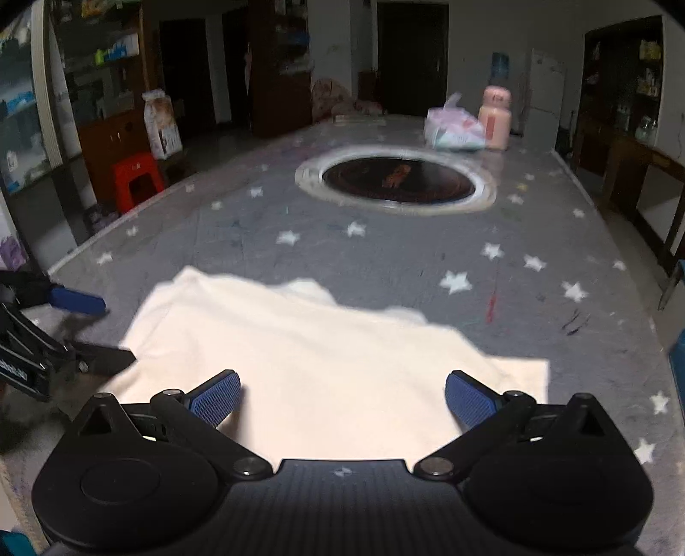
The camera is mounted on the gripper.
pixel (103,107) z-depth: 1.43 meters
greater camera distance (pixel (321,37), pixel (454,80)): pixel (454,80)
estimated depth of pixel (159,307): 0.20 meters
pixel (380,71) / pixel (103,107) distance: 3.84 meters
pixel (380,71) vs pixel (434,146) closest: pixel (434,146)
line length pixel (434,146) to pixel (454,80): 4.35 meters
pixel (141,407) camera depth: 0.08 meters
